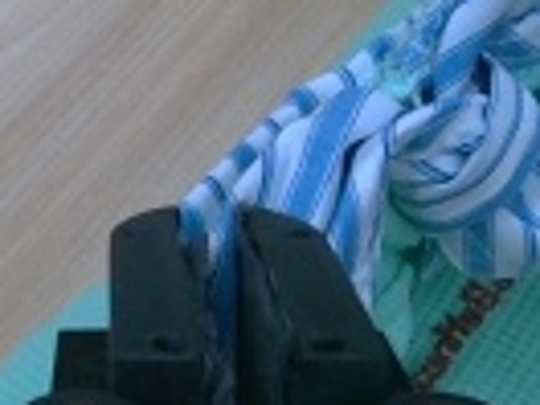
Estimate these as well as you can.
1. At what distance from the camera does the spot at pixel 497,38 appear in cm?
12.8 centimeters
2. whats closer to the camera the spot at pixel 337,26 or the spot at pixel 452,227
the spot at pixel 452,227
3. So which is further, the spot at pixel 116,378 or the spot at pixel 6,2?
the spot at pixel 6,2
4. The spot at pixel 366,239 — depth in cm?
10.3 centimeters
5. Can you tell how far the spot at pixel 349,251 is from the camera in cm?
10.3 centimeters
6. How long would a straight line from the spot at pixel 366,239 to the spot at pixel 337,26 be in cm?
16.3 centimeters
